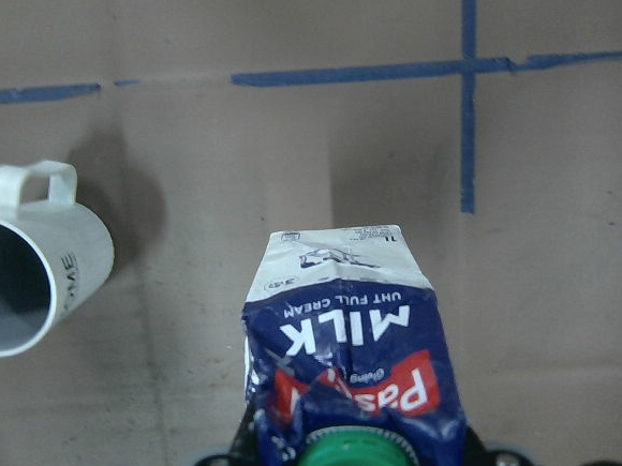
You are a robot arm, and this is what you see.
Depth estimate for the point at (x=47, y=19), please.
339 mm
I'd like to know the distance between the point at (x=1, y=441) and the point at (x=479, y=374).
397 mm
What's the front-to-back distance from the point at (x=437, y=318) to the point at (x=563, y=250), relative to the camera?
220 mm
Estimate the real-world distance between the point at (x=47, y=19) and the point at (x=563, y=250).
407 mm
